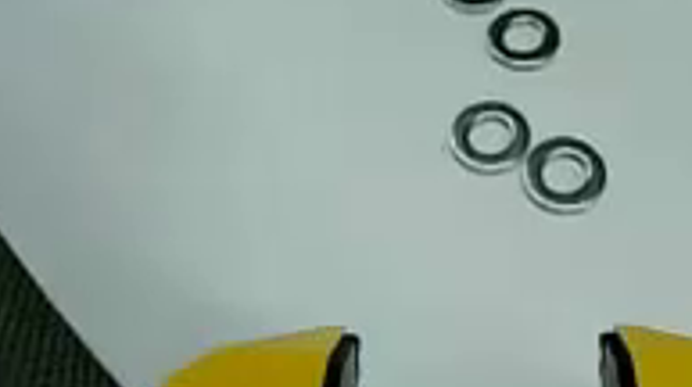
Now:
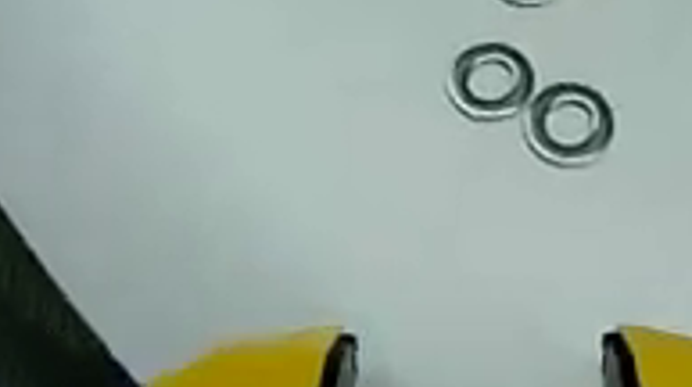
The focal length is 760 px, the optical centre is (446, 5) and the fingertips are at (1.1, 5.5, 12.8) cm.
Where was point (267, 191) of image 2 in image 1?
[272, 236]
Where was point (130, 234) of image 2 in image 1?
[133, 273]
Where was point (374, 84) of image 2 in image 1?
[373, 143]
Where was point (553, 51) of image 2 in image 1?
[548, 109]
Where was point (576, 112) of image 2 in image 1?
[570, 164]
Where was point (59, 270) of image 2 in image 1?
[56, 298]
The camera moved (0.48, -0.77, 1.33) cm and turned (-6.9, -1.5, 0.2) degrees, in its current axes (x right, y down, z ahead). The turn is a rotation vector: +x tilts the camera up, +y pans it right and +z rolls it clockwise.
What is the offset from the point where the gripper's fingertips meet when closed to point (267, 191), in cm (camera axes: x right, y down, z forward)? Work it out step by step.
In image 1: (272, 236)
Lens distortion: too large to triangulate
Depth by eye ≈ 16.6 cm
Right of the camera ≈ -4.1 cm
Down from the camera ≈ 4.3 cm
Offset = (right, down, depth) − fingertips = (-4.1, 4.3, 16.6) − (1.1, 5.5, 12.8) = (-5.2, -1.2, 3.8) cm
Between the fingers? no
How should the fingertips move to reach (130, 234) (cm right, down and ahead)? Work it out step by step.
In image 1: (133, 273)
Lens distortion: too large to triangulate
Depth by eye ≈ 16.3 cm
Right of the camera ≈ -7.5 cm
Down from the camera ≈ 5.5 cm
Offset = (right, down, depth) − fingertips = (-7.5, 5.5, 16.3) − (1.1, 5.5, 12.8) = (-8.6, 0.0, 3.5) cm
Between the fingers? no
